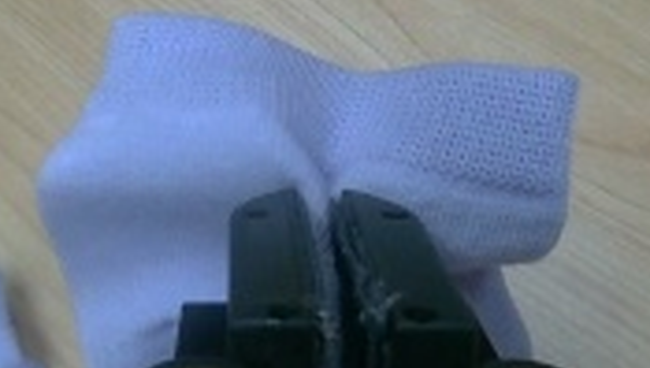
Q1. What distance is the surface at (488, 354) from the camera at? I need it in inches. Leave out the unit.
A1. 3.1

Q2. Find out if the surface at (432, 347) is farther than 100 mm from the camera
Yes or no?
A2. No.

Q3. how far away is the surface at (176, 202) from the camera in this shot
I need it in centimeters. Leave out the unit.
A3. 10.5

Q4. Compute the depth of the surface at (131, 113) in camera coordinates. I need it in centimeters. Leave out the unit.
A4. 10.8

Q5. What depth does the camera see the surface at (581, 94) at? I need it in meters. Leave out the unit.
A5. 0.212

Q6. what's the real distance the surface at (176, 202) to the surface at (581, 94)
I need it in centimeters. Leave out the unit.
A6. 13.8

